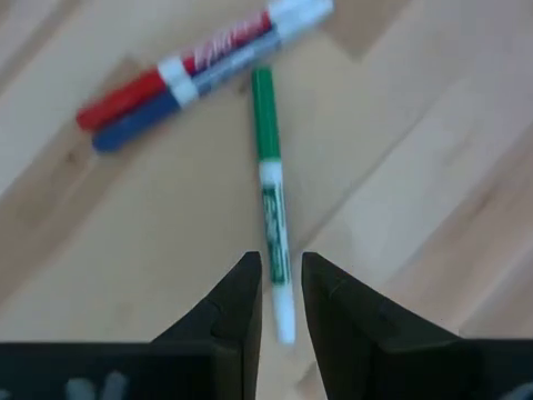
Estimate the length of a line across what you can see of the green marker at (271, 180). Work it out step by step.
Actual span ≈ 13.8 cm
Edge pixels: (260, 67), (288, 344)
Apparent span = √((288 - 260)² + (344 - 67)²) = 278 px
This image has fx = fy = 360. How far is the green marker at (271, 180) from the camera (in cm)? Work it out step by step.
Depth = focal length × actual span / apparent span = 360 × 13.8 / 278 = 17.9 cm
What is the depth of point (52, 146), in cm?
18.3
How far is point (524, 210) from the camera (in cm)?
18.4
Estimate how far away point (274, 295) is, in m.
0.18
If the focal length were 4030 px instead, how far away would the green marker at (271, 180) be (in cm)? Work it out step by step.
Depth = focal length × actual span / apparent span = 4030 × 13.8 / 278 = 200.1 cm
